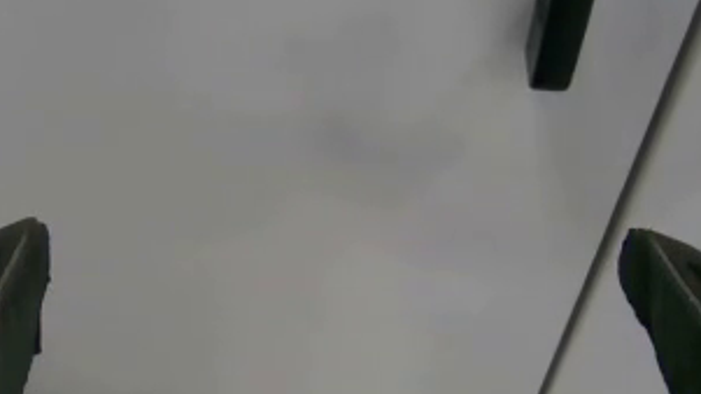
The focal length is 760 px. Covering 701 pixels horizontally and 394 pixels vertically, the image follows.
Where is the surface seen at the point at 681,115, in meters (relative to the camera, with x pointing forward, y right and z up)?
(0.221, 0.090, 0.022)

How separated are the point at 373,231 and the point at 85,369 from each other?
179 mm

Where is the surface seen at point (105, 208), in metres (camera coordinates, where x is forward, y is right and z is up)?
(0.277, -0.091, -0.004)

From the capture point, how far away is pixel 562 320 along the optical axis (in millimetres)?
283

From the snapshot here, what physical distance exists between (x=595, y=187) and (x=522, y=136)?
29 mm

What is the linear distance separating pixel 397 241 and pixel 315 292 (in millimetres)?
43

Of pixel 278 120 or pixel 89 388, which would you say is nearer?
pixel 278 120

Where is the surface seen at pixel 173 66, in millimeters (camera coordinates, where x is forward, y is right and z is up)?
(232, -54, 39)

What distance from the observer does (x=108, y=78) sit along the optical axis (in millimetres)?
238

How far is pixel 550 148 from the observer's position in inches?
9.21

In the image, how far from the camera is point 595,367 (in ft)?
0.979

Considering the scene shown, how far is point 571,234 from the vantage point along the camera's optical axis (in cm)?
25.5

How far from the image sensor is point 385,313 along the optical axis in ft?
0.966

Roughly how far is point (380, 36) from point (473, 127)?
40mm

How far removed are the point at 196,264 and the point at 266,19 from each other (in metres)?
0.111

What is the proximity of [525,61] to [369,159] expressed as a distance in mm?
57

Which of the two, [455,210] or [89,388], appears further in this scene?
[89,388]

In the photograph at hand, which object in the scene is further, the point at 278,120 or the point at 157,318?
the point at 157,318

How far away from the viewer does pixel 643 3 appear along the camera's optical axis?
0.664 feet

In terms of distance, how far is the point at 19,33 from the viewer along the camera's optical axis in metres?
0.231

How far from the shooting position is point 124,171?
264 mm
